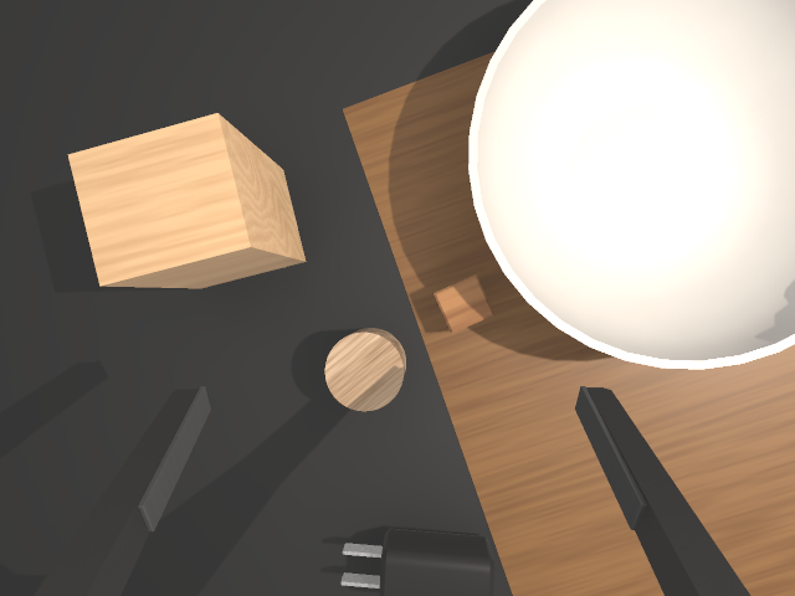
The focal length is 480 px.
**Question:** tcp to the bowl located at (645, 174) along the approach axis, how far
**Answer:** 4.1 in

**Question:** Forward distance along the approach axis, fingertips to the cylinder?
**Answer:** 2.2 in

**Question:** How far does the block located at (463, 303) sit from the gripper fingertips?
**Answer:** 3.2 in

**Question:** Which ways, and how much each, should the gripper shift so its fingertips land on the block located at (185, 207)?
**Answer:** Left 2.5 in, then up 1.3 in, then forward 2.0 in

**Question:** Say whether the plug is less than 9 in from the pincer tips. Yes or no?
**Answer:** Yes

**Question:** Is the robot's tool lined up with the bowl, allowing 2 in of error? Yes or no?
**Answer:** No

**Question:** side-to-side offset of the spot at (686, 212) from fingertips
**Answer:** Right 4.8 in

